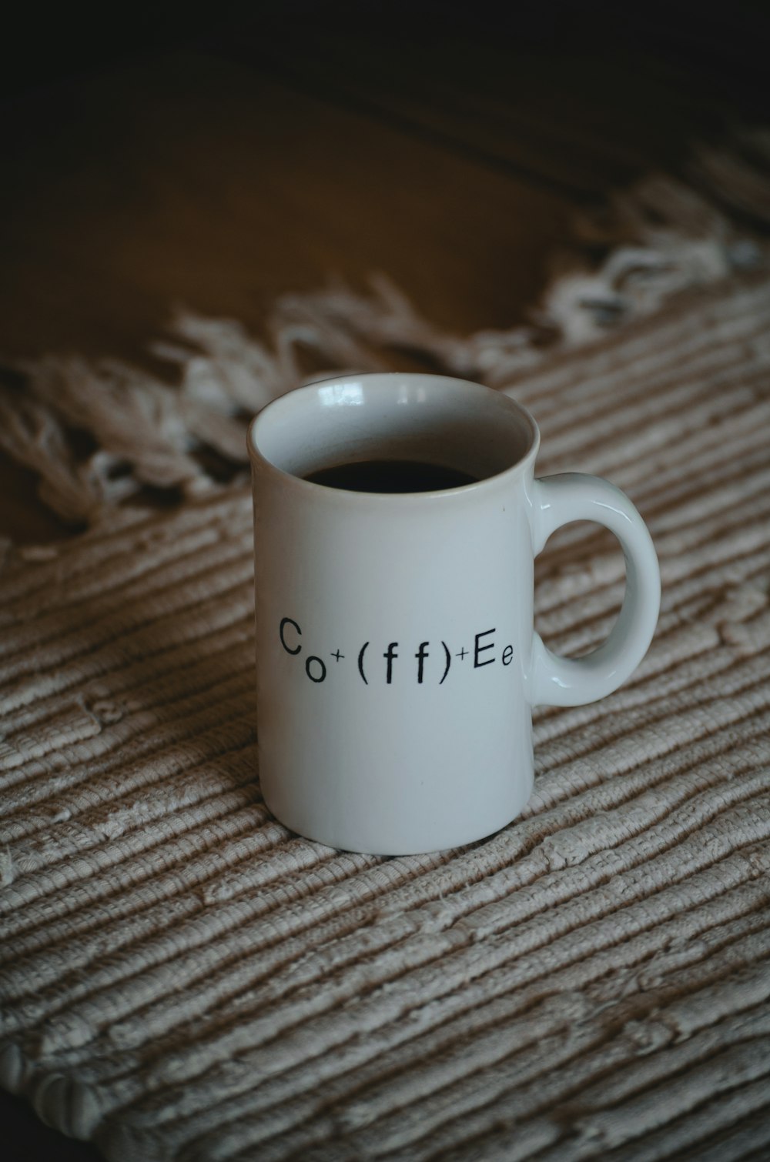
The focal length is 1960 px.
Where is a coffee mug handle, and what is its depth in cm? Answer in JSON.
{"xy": [635, 602], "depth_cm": 57.2}
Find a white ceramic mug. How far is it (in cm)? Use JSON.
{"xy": [416, 614], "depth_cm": 53.1}
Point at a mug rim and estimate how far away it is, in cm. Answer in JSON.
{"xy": [389, 378], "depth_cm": 57.4}
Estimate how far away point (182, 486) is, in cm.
73.4
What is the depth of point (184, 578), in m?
0.69
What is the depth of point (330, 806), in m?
0.56
